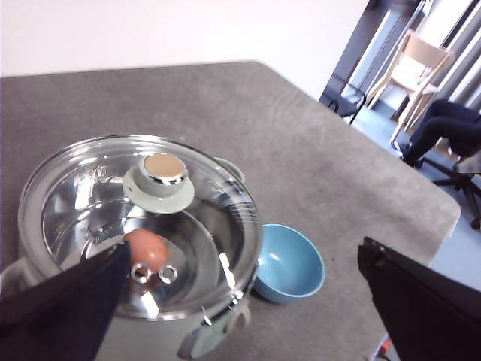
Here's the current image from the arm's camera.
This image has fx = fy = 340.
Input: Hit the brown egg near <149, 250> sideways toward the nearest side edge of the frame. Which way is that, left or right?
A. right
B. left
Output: B.
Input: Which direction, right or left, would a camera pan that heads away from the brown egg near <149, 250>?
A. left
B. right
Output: B.
